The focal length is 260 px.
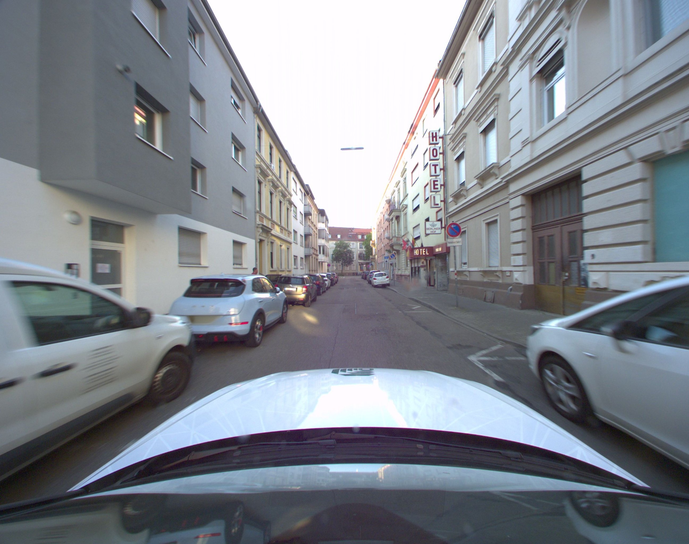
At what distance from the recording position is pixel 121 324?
8.76ft

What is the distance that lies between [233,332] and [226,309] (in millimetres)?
481

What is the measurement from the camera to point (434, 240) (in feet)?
61.6

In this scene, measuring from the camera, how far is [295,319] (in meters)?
8.55

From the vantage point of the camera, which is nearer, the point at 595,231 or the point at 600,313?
the point at 600,313

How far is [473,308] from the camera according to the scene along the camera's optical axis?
9619mm

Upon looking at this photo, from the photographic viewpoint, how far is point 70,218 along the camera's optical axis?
5.27 m

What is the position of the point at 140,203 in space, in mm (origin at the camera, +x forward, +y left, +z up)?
(6538, 5297, 1680)

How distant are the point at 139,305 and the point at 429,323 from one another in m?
6.80

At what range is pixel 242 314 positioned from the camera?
205 inches

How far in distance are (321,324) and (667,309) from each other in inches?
262

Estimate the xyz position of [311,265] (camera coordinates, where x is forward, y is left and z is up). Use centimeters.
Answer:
(3838, 557, 79)

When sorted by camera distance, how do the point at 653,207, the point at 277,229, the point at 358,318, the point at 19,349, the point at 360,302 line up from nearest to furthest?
1. the point at 19,349
2. the point at 653,207
3. the point at 358,318
4. the point at 360,302
5. the point at 277,229

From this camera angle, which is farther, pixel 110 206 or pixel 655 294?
pixel 110 206

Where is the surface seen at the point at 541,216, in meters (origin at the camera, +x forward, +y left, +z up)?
(8.50, -6.33, 1.75)

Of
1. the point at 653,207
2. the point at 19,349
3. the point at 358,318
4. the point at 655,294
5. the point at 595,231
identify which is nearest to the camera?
the point at 19,349

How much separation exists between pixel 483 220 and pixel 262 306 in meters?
10.4

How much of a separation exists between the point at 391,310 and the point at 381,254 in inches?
1695

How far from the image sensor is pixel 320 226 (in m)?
46.7

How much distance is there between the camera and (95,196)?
19.1 ft

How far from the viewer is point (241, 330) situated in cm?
512

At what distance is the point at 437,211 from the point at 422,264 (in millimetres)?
5015

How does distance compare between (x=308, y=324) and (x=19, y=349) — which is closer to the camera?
(x=19, y=349)
